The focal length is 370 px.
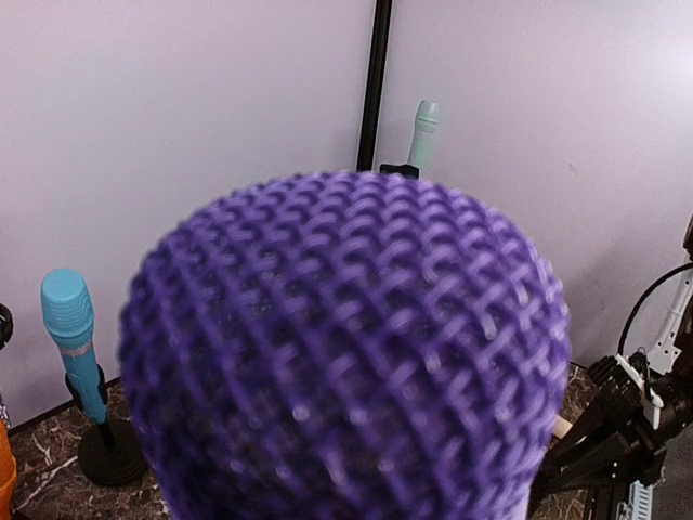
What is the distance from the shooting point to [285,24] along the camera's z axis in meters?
0.60

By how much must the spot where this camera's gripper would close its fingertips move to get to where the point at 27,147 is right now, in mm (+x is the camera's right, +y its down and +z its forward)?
(-390, -196, 244)

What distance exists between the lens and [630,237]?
606mm

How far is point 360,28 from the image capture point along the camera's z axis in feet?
2.51

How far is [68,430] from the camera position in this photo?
0.41 metres

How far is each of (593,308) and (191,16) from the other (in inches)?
37.86

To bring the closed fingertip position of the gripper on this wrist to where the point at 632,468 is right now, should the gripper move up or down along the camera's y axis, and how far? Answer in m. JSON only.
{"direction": "down", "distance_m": 0.120}

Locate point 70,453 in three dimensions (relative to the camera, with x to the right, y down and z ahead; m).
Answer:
(-0.375, 0.269, 0.381)

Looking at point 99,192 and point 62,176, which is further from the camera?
point 99,192

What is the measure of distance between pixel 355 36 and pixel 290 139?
1.031 feet

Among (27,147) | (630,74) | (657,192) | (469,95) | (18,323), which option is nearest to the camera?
(27,147)

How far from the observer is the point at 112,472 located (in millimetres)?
362

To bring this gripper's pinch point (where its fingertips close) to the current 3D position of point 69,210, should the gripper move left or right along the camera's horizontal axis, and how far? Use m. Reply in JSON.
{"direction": "left", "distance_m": 0.369}

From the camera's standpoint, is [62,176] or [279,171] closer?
[62,176]

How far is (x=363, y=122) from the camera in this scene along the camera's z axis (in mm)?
901

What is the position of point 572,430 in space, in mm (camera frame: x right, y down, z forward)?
(206, 148, 257)

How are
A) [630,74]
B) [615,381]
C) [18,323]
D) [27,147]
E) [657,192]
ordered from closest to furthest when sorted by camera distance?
[615,381] < [27,147] < [18,323] < [630,74] < [657,192]

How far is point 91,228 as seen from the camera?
451mm

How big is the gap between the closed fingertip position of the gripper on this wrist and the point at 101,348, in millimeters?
580

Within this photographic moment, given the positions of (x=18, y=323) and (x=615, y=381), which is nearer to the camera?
(x=615, y=381)

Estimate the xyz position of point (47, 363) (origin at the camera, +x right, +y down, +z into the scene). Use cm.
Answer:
(-44.3, 15.5, 43.3)

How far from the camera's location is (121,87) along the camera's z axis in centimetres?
41.5

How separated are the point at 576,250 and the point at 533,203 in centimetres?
14.3

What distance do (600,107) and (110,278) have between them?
0.94 meters

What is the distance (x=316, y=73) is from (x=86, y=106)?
18.75 inches

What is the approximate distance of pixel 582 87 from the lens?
583mm

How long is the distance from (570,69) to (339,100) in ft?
1.70
